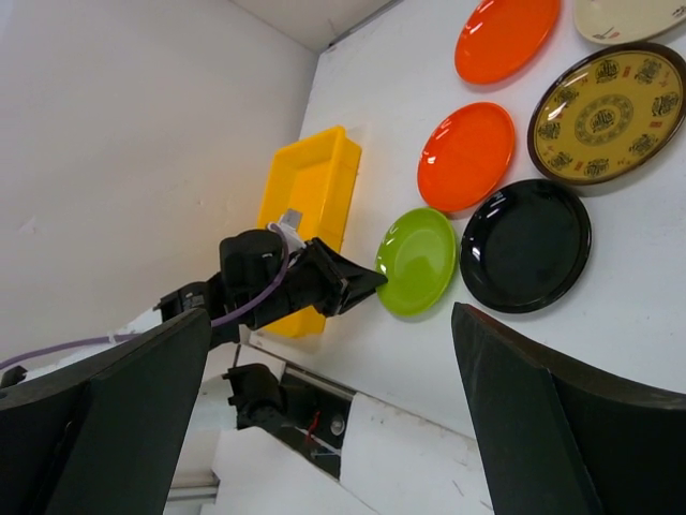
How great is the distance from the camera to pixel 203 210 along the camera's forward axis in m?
0.887

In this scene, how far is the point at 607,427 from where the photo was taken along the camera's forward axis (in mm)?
61

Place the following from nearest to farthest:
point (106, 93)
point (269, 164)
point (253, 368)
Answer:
point (253, 368), point (106, 93), point (269, 164)

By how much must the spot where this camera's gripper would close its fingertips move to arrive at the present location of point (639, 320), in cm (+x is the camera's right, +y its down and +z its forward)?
(26.0, 3.2, 21.4)

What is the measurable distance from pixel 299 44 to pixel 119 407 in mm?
1097

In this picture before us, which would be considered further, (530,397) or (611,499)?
(530,397)

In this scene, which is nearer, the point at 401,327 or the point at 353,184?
the point at 401,327

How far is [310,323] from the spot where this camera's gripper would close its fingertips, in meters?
0.559

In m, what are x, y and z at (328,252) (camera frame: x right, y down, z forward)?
(-0.023, -0.011, 0.591)

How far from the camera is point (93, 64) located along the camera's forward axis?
0.771 meters

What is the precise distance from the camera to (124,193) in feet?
2.621

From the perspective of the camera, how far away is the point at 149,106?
82.7cm

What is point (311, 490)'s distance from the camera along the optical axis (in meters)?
0.636

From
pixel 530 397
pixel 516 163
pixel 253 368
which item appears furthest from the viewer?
pixel 253 368

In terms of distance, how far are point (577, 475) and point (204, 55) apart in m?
1.007

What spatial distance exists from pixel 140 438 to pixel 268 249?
1.254ft

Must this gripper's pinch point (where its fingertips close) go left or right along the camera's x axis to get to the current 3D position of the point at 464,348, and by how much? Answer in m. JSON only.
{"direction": "right", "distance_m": 0.043}

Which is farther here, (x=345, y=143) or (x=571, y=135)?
(x=345, y=143)

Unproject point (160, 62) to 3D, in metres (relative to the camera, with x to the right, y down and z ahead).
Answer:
(-0.370, -0.396, 0.840)

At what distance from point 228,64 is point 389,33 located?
0.366 meters

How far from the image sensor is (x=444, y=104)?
24.51 inches

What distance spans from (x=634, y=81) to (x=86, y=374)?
51.3 centimetres

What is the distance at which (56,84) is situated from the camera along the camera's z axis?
0.737 metres

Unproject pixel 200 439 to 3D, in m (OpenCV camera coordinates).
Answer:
(-0.303, 0.376, 0.886)

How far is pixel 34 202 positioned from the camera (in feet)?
2.349

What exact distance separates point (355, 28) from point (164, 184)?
20.68 inches

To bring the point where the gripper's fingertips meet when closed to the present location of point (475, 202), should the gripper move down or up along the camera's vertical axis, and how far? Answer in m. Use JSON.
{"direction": "up", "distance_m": 0.091}
